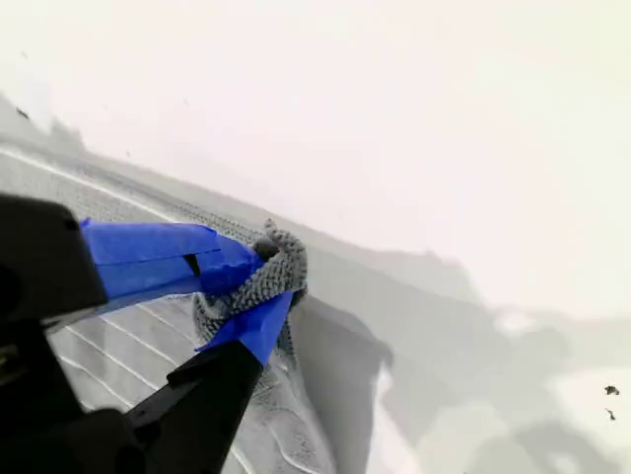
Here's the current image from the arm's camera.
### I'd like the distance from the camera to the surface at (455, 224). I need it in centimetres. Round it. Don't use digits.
fifteen centimetres

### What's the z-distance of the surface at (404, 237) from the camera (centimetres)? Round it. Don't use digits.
sixteen centimetres

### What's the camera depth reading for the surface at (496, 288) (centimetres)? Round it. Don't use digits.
fifteen centimetres

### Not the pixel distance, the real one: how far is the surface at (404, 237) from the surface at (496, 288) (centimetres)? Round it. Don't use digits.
four centimetres

